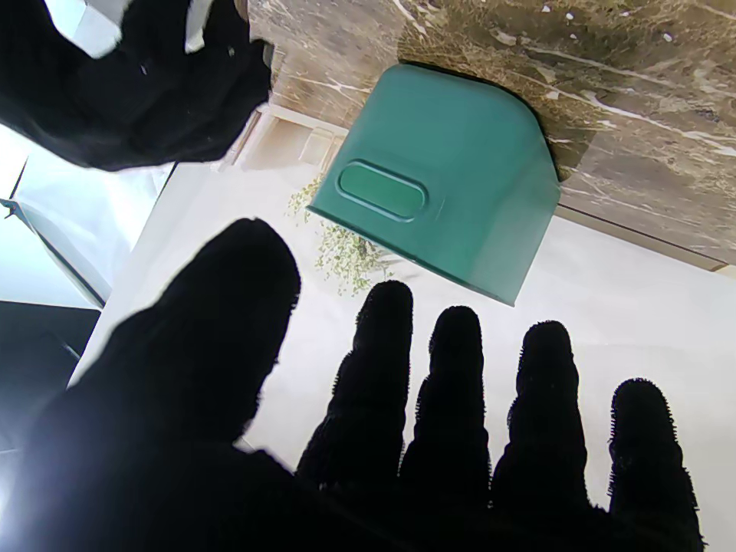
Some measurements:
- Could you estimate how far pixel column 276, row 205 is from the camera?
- 94.9 cm
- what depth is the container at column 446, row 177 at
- 30.1 cm
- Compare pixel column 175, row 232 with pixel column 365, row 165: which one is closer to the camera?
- pixel column 365, row 165
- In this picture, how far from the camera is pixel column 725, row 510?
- 42.1 cm
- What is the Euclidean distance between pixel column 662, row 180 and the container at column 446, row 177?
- 17.9 cm
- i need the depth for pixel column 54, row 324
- 330.8 cm
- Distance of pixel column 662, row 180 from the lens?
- 31.0 cm
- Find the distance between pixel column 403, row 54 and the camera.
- 34.2 cm
